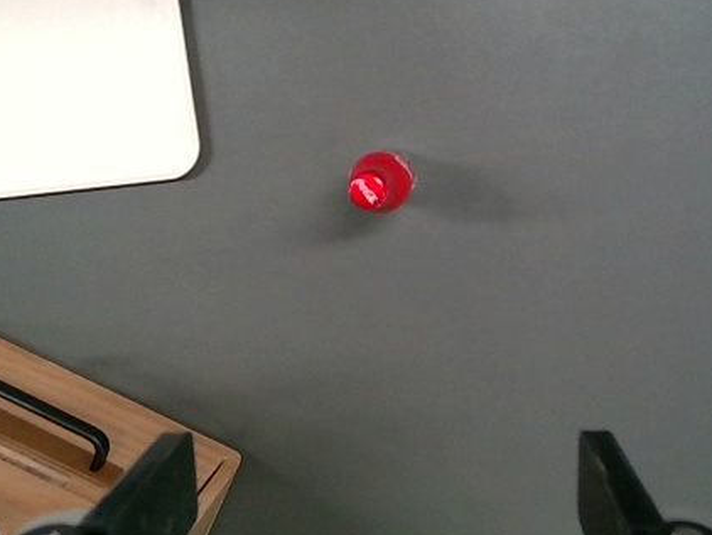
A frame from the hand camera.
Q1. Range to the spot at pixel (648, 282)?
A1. 643 mm, roughly.

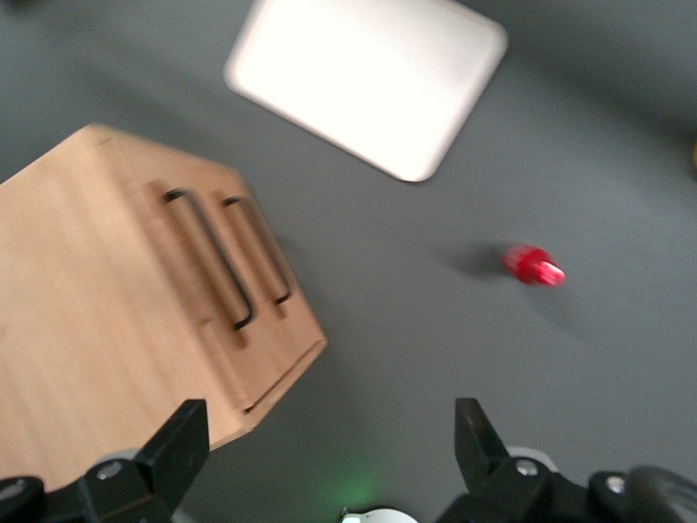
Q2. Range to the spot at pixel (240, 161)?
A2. 727 mm, roughly.

